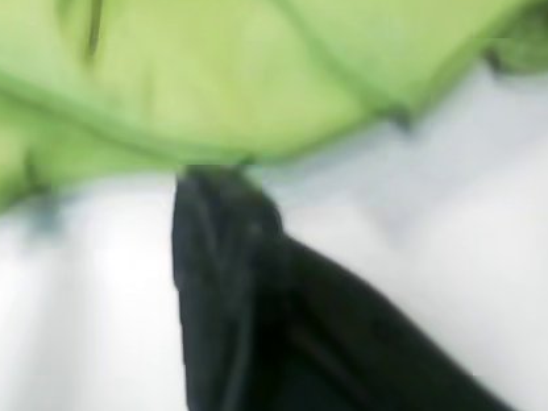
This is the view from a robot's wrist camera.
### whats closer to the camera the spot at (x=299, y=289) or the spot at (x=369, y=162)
the spot at (x=299, y=289)

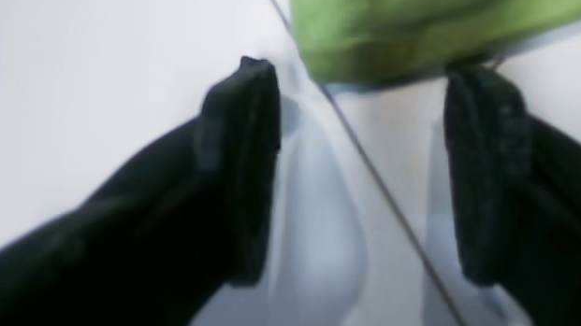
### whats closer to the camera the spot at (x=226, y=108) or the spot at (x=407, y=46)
the spot at (x=226, y=108)

